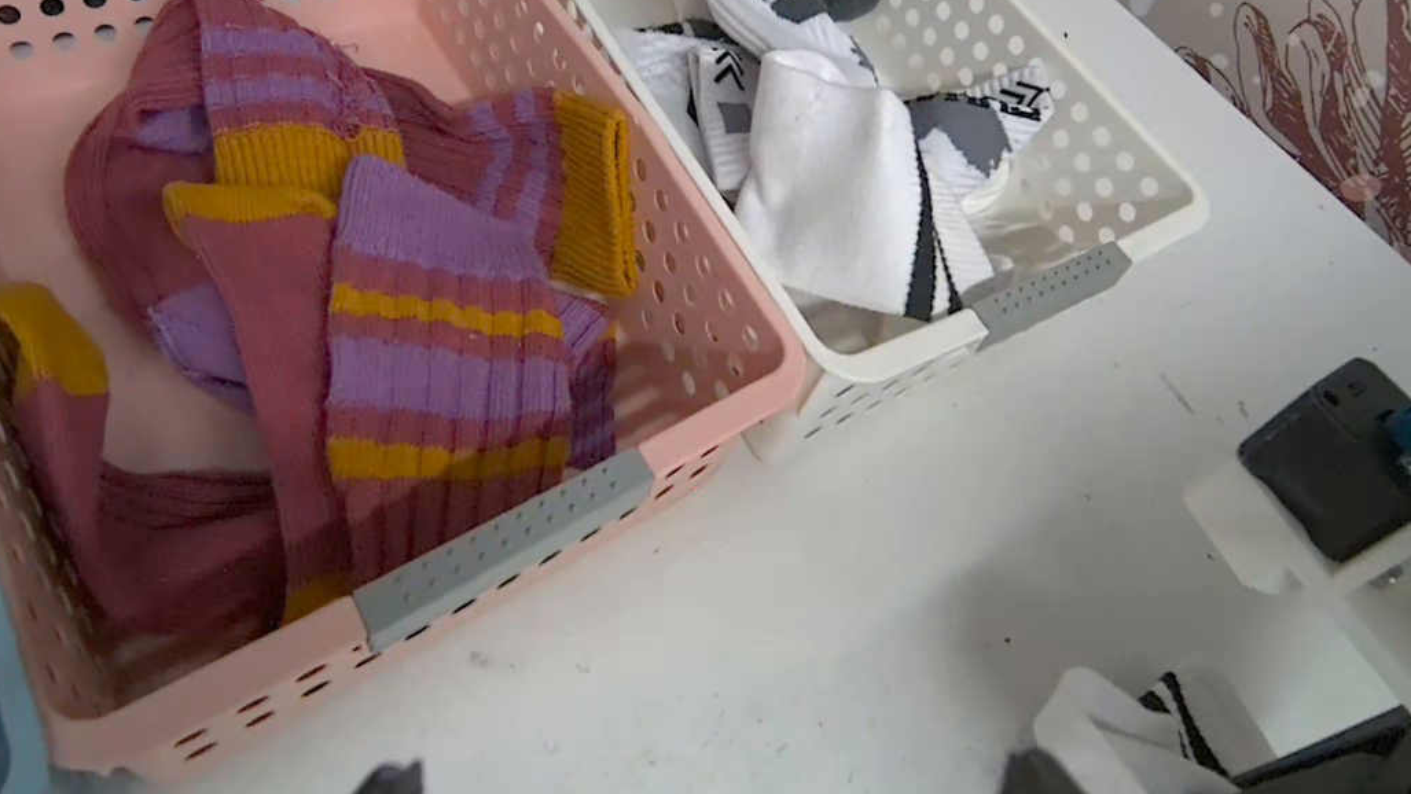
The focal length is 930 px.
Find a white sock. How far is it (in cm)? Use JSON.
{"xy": [867, 239], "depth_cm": 31.9}
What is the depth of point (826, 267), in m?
0.325
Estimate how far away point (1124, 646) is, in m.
0.346
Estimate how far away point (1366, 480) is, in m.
0.199
